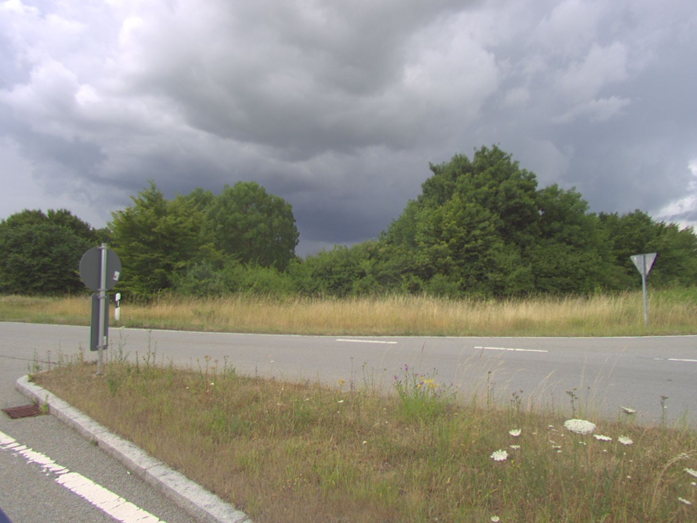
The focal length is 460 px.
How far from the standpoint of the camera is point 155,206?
25.1 metres

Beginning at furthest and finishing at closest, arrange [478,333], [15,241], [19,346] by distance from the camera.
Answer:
[15,241] > [478,333] > [19,346]

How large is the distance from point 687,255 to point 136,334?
35644mm

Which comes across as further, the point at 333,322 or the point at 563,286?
the point at 563,286

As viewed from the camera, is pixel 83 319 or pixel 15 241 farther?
pixel 15 241

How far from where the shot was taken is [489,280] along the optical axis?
2574 centimetres

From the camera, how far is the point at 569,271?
26.3 meters

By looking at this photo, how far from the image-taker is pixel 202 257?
82.5ft

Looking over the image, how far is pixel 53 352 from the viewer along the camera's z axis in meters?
9.02

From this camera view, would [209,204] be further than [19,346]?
Yes

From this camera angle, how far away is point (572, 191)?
30590 mm

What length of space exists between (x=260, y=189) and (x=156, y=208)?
28.3ft

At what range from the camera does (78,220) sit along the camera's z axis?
46.9 m

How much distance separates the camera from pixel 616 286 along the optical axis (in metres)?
28.3

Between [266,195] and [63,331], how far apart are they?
2010 centimetres

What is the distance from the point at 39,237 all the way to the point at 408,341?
34956 millimetres

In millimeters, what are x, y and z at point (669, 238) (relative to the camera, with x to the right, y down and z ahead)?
(24999, -1784, 36611)

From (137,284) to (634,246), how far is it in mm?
32407

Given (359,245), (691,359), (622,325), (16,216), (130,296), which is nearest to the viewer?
(691,359)

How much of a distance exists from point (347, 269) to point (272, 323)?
9.88m

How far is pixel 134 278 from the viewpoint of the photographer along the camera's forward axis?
23580 millimetres

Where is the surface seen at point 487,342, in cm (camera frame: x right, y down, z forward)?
(321, 181, 1075)

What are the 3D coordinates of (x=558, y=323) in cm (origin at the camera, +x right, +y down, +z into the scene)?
(698, 200, 1557)
